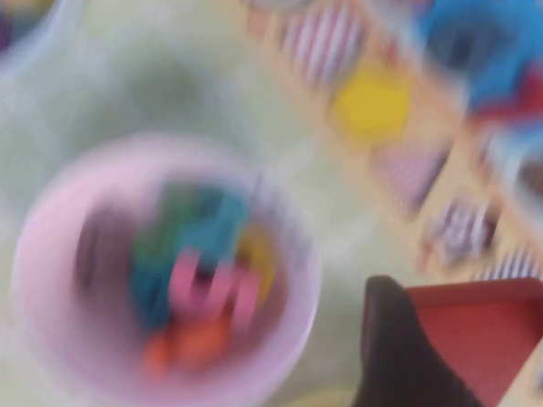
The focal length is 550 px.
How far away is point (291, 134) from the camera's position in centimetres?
26.8

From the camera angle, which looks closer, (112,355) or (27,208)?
(112,355)

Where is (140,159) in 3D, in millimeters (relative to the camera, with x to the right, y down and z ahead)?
(-54, -18, 227)

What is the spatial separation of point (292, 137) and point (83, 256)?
0.11 meters

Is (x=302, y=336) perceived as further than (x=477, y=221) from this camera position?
No

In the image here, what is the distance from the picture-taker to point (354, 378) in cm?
27.2

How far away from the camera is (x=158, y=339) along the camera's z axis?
242 mm

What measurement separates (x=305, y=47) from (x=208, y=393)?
6.53 inches

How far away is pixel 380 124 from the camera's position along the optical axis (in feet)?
0.86

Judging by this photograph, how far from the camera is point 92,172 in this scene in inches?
8.95

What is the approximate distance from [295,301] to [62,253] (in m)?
0.10

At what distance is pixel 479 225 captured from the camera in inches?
10.47

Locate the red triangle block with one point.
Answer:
(482, 337)

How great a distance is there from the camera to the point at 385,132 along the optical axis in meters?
0.26

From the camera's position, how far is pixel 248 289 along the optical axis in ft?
0.81

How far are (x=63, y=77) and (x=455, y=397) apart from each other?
0.25 m

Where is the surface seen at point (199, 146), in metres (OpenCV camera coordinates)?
(-0.035, -0.028, 0.268)
